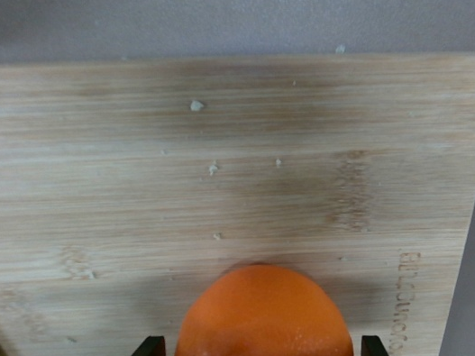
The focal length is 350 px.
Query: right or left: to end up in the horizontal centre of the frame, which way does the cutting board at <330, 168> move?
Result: left
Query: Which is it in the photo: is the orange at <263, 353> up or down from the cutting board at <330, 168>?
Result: down
